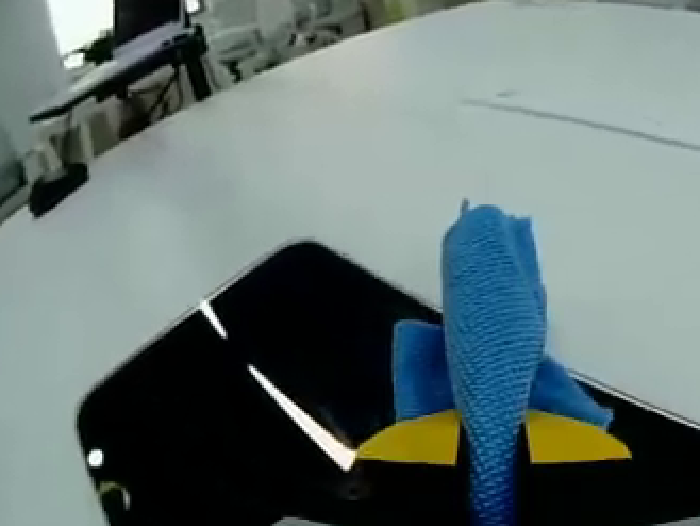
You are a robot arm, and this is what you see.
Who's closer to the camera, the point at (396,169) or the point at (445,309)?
Between the point at (396,169) and the point at (445,309), the one closer to the camera is the point at (445,309).
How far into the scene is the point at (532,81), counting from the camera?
The point at (532,81) has a depth from the camera of 36.2 cm.
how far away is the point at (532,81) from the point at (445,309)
The Euclidean distance from the point at (445,309) to the point at (532,81) measures 32.9 cm.
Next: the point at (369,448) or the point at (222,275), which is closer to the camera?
Between the point at (369,448) and the point at (222,275), the one that comes first in depth is the point at (369,448).
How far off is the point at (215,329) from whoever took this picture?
The distance between the camera and the point at (215,329) comes out to 20.3 cm.
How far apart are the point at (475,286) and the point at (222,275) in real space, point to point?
The 3D distance between the point at (475,286) and the point at (222,275) comes to 16.7 cm.
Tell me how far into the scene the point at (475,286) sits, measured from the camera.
Seen from the camera, the point at (475,286) lies at a depth of 11.7 cm.
